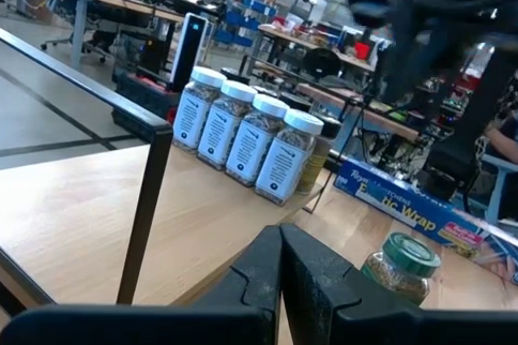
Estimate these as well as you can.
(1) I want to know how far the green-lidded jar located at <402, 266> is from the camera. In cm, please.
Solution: 27.9 cm
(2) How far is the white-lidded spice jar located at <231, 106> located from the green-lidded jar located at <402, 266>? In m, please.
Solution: 0.253 m
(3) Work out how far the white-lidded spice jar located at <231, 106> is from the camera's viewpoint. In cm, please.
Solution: 41.6 cm
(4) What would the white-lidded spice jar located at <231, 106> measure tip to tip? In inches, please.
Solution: 4.3 in
